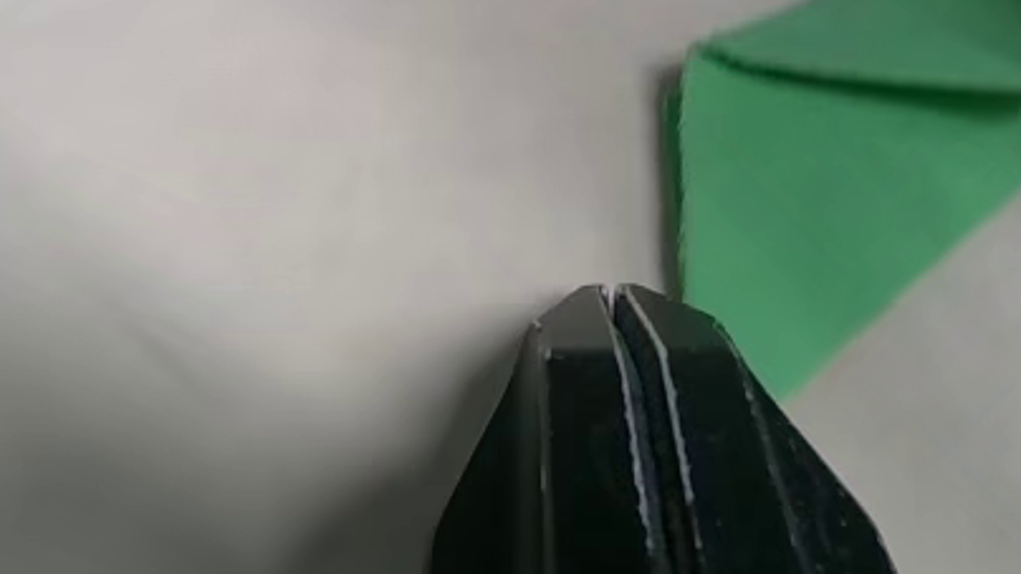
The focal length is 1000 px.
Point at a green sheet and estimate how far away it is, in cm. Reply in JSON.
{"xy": [855, 125], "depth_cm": 12.1}
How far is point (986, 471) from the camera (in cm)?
10.1
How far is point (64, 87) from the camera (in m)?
0.101
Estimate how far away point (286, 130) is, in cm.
10.4
